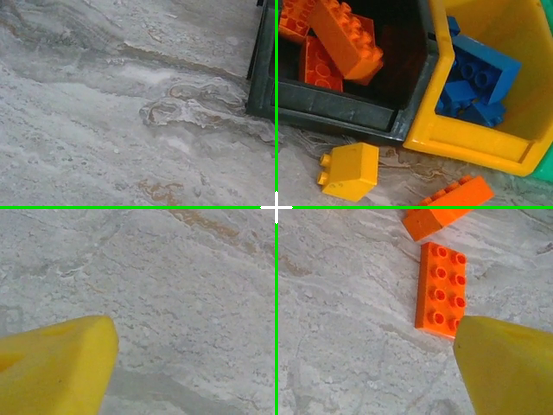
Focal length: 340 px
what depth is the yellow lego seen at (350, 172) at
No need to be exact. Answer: Approx. 9 in.
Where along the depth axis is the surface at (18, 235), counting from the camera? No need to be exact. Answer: Approx. 7 in.
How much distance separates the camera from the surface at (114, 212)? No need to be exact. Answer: Approx. 8 in.
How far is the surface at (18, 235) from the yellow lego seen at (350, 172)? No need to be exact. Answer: Approx. 8 in.
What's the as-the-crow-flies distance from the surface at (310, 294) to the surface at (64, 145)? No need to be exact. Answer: Approx. 7 in.
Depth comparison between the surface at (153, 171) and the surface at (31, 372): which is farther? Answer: The surface at (153, 171).
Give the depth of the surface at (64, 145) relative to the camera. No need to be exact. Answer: Approx. 8 in.
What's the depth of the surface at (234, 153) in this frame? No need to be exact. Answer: Approx. 10 in.
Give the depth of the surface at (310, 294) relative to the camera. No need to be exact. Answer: Approx. 9 in.
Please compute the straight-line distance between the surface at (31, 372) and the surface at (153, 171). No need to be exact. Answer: Approx. 7 in.
